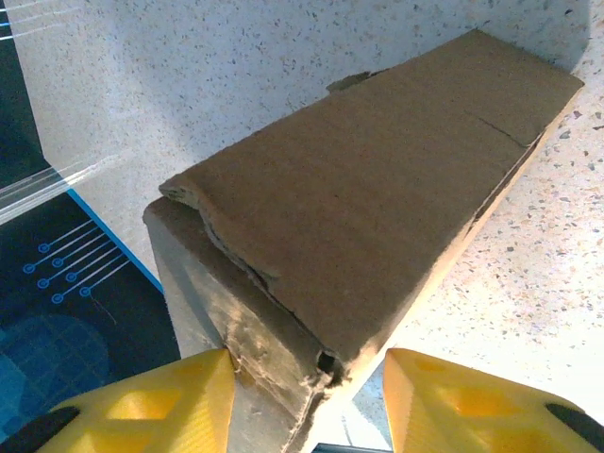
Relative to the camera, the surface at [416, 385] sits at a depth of 70 mm.
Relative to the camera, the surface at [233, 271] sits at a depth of 72 mm.
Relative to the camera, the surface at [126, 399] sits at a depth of 68 mm.
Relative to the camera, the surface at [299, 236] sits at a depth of 76 mm.
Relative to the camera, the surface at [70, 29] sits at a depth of 361 mm.
